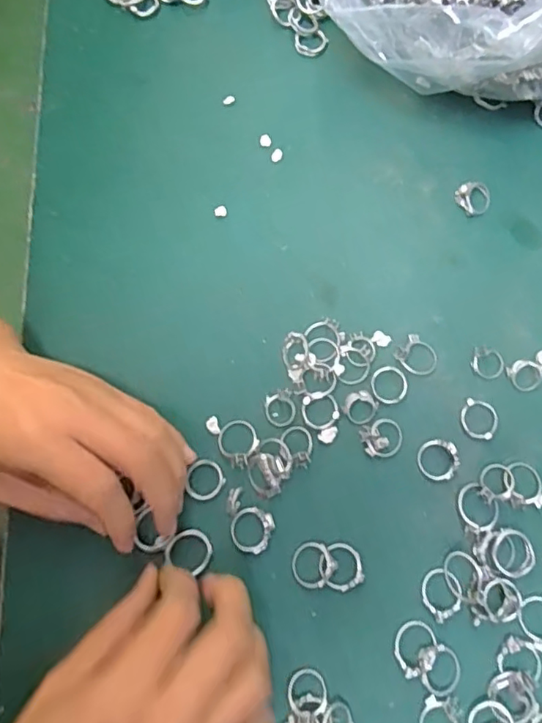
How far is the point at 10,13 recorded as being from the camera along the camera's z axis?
4.006ft

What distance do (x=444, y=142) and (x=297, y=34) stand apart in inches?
5.15

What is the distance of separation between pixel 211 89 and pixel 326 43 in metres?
0.089

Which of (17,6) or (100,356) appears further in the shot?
(17,6)

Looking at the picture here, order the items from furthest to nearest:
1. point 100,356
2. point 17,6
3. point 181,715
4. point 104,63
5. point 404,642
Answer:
point 17,6 > point 104,63 > point 100,356 > point 404,642 > point 181,715

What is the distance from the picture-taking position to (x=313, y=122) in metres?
0.354

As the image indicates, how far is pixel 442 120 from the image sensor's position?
35.1 centimetres

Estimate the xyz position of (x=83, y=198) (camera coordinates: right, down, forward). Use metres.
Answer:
(-0.118, -0.107, 0.357)

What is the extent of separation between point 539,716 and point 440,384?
161 mm

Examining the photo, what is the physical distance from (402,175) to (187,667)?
28.5 cm

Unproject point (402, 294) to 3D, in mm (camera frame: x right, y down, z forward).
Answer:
(81, -43, 332)

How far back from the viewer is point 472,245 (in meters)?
0.337

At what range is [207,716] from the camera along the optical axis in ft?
0.809

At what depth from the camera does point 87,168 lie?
0.360 meters

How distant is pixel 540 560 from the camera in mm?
304

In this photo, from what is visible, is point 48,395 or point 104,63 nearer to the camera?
point 48,395

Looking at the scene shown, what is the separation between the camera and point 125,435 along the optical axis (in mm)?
275

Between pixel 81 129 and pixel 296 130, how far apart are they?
142 mm

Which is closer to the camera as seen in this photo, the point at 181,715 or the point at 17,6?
the point at 181,715

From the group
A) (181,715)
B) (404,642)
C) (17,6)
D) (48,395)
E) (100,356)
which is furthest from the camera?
(17,6)

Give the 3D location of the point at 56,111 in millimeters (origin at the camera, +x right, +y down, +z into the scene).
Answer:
(-141, -167, 361)

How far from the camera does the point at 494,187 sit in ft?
1.116

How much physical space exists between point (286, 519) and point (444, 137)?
25.9cm
